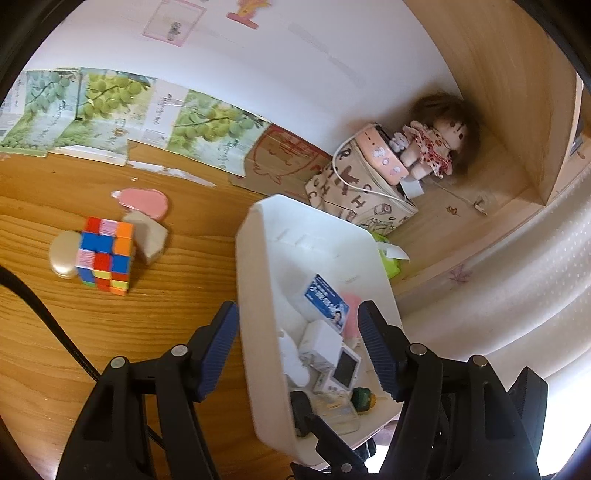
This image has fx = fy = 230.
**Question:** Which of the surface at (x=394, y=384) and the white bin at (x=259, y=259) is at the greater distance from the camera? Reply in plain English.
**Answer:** Probably the white bin at (x=259, y=259).

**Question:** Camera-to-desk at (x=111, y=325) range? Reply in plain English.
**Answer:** 16.1 centimeters.

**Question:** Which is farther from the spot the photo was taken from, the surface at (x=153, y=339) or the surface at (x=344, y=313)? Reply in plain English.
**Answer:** It's the surface at (x=344, y=313).

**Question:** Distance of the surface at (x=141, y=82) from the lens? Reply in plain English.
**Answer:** The camera is 21.7 centimeters from the surface at (x=141, y=82).

